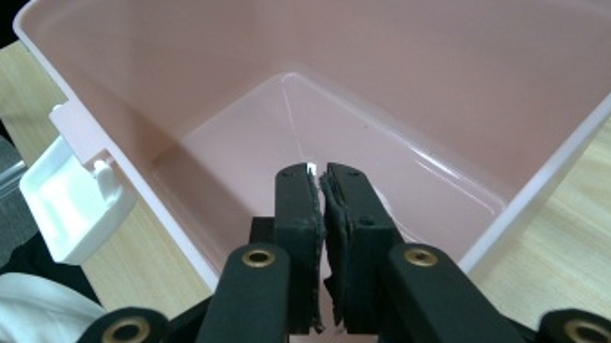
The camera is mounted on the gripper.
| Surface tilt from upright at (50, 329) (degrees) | 69 |
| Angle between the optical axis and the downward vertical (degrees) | 37 |
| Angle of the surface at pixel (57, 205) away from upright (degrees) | 82 |
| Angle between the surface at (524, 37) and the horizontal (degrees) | 90 |
